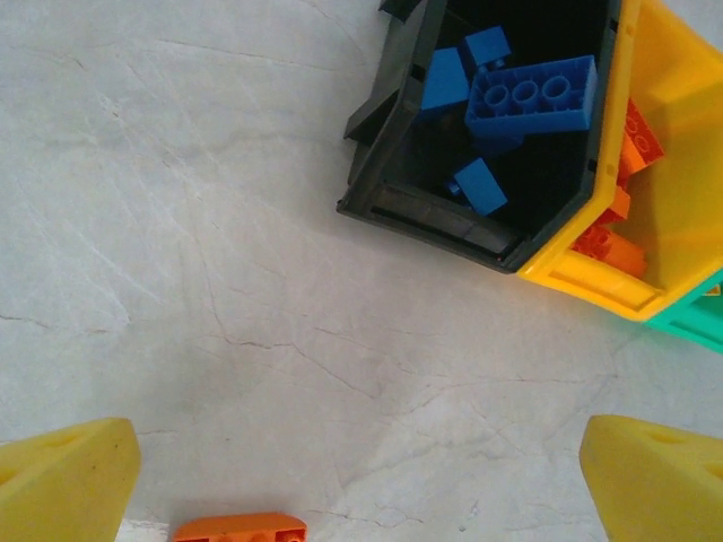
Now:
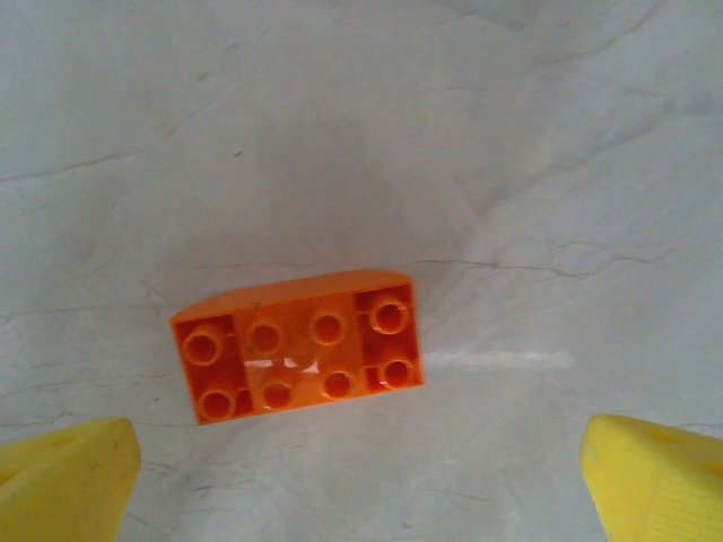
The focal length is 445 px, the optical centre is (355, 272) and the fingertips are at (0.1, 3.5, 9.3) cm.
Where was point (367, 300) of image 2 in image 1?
[282, 536]
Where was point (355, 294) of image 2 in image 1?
[276, 532]
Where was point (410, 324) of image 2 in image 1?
out of view
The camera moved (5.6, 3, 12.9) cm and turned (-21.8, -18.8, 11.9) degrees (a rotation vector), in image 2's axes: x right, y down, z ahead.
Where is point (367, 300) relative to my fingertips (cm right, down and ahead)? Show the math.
Same point in image 1: (282, 536)
Lens distortion: small
Corrected for the turn = (282, 536) rotated by (21.8, 18.8, -11.9) degrees = (463, 337)
Shift in x = 463 - 367 = 96 px
Pixels from centre = 463 - 355 = 108 px
Depth = (focal length * move right - pixels from centre * move ahead) / shift = (445 * 5.6 - 108 * 12.9) / 96 = (2492 - 1393.2) / 96 = 1098.8 / 96 = 11.4 cm
Right of the camera = (x - centre x) * depth / focal length = (367 - 355) * 11.4 / 445 = 0.3 cm
Down from the camera = (y - centre y) * depth / focal length = (300 - 272) * 11.4 / 445 = 0.7 cm
From the fingertips = (right, down, depth) - fingertips = (0.3, 0.7, 11.4) - (0.1, 3.5, 9.3) = (0.2, -2.8, 2.1) cm
Would closing now pinch that exact spot? no
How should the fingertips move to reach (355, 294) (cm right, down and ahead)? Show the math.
Same point in image 1: (276, 532)
Lens distortion: small
Corrected for the turn = (276, 532) rotated by (21.8, 18.8, -11.9) degrees = (457, 335)
Shift in x = 457 - 355 = 102 px
Pixels from centre = 457 - 355 = 102 px
Depth = (focal length * move right - pixels from centre * move ahead) / shift = (445 * 5.6 - 102 * 12.9) / 102 = (2492 - 1315.8) / 102 = 1176.2 / 102 = 11.5 cm
Right of the camera = (x - centre x) * depth / focal length = (355 - 355) * 11.5 / 445 = 0.0 cm
Down from the camera = (y - centre y) * depth / focal length = (294 - 272) * 11.5 / 445 = 0.6 cm
From the fingertips = (right, down, depth) - fingertips = (0.0, 0.6, 11.5) - (0.1, 3.5, 9.3) = (-0.1, -2.9, 2.2) cm
Would closing now pinch that exact spot? no
